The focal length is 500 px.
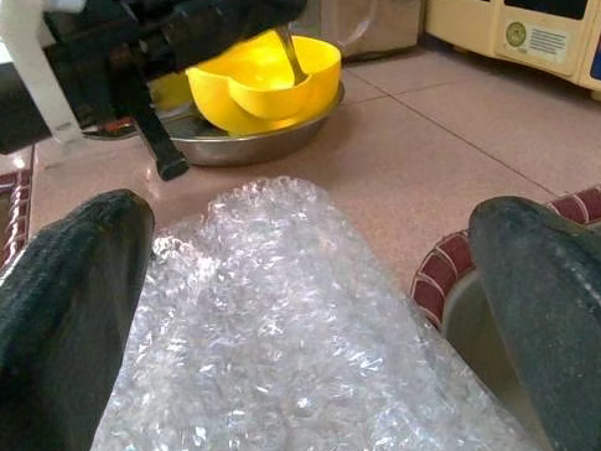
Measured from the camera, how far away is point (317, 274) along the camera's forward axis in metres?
0.179

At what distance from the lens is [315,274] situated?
0.587 ft

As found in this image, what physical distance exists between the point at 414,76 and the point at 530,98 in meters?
0.102

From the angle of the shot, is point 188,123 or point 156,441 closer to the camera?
point 156,441

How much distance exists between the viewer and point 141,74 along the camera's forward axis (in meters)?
0.202

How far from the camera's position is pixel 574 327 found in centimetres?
6.9

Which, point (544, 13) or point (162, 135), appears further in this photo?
point (544, 13)

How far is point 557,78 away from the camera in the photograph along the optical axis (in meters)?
0.423

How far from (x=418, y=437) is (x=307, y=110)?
0.225 metres

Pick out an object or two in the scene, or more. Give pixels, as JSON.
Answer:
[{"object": "metal fork", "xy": [290, 52]}]

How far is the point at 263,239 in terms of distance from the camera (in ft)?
0.660

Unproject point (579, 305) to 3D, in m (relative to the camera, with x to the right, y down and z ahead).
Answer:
(0.037, 0.011, 0.068)

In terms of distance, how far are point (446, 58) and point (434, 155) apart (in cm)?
20.0

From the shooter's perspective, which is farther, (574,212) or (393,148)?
(393,148)

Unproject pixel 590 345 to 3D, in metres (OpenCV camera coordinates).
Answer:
(0.038, 0.015, 0.066)

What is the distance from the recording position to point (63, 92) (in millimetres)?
180

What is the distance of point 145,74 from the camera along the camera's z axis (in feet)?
0.675

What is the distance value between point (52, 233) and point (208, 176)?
0.802ft
